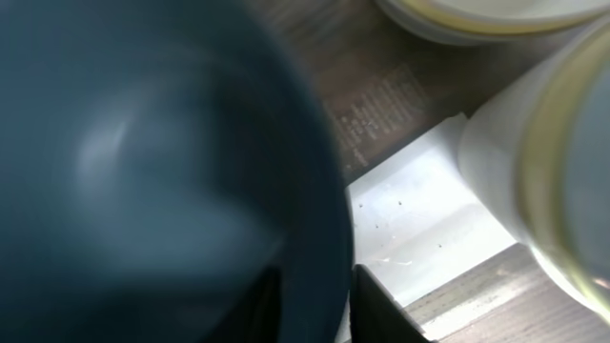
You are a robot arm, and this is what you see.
Could you tell me the side and height adjustment to line the gripper up with the blue bowl @ (x=143, y=163)? Round it. Don't use digits.
three inches to the left and zero inches up
Do you know how far the fingertips are from the cups @ (x=552, y=163)? Round it. Don't use digits.
three inches
How far in front of the tool tip does the blue bowl @ (x=143, y=163) sit along the gripper's axis, ignoring sideways offset? Round it. Don't use digits.
three inches
